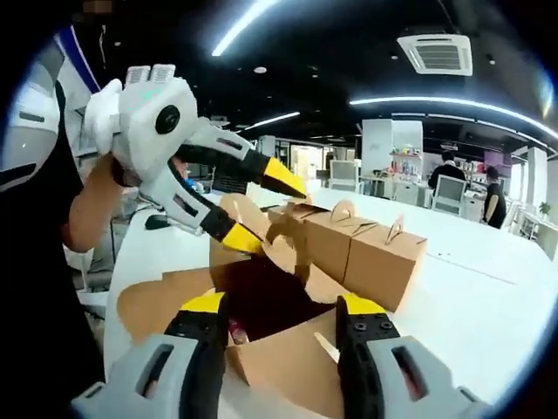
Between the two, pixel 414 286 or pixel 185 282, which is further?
pixel 414 286

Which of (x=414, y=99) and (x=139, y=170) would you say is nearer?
(x=139, y=170)

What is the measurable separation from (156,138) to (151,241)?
1.289 feet

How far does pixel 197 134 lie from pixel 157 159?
0.170ft

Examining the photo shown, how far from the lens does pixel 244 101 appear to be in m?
3.888

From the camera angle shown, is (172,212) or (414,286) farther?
(414,286)

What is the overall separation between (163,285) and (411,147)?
158.74 inches

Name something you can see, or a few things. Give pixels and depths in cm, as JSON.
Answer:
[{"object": "paper box", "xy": [287, 359], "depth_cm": 7.2}]

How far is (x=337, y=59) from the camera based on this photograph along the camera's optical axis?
6.544 feet

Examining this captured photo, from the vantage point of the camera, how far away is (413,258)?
0.172 meters

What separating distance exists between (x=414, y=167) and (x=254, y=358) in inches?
152.38

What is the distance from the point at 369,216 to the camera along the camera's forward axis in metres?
0.614

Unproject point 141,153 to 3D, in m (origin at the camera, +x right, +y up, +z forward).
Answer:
(-0.097, 0.040, 0.095)

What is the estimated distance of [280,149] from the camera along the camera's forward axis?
17.552ft

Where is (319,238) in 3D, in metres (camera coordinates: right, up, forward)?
(0.060, -0.046, 0.294)

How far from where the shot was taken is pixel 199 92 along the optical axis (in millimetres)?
3157

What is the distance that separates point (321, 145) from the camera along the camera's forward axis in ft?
17.170

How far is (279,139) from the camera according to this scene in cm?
531.5
